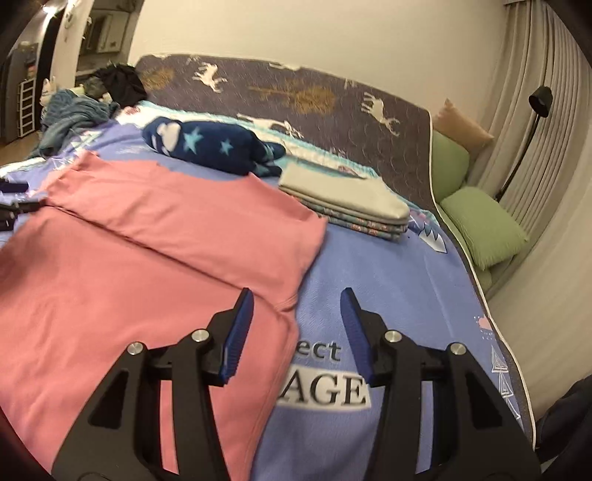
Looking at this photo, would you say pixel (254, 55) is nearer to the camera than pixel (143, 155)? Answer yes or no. no
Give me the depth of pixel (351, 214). 34.8 centimeters
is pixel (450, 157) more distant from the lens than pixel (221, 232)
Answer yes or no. yes
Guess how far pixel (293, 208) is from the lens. 32.0 centimeters
